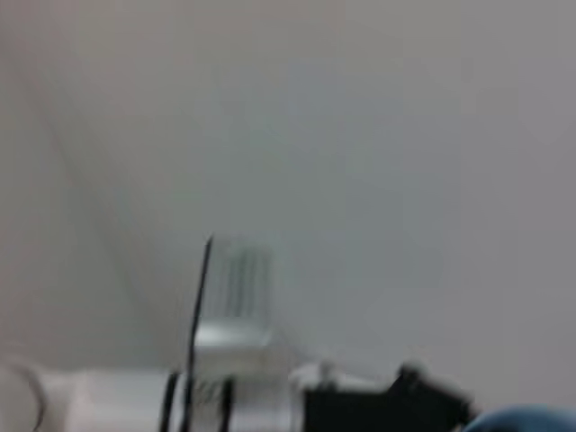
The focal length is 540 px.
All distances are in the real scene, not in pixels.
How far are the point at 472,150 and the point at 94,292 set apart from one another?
1.033m

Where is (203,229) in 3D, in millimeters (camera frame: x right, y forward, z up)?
(-156, 941, -22)

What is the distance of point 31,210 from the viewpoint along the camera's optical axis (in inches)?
45.75

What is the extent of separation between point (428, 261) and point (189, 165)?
449 millimetres

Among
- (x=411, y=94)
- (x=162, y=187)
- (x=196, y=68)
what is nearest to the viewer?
(x=411, y=94)

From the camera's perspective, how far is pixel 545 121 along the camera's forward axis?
0.402 m

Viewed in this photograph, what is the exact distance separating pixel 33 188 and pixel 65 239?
128 millimetres

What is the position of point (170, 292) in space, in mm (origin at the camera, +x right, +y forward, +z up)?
(-270, 1194, -166)

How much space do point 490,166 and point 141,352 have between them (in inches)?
44.25

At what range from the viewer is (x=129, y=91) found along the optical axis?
0.898 meters

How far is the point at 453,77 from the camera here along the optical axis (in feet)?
1.454

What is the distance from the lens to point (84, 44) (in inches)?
37.31

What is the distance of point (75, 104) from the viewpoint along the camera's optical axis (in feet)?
3.709

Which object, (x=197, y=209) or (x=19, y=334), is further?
(x=19, y=334)

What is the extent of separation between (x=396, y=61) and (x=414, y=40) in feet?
0.098

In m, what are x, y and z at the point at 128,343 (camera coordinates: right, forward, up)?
(-0.405, 1.340, -0.308)

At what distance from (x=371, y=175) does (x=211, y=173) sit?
0.334m

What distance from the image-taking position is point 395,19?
459 millimetres

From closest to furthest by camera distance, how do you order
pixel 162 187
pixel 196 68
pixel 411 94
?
pixel 411 94 → pixel 196 68 → pixel 162 187

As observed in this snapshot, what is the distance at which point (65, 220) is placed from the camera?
1198 mm

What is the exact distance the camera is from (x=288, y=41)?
57.6cm

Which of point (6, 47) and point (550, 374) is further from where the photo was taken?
point (6, 47)

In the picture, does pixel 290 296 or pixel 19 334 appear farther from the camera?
pixel 19 334
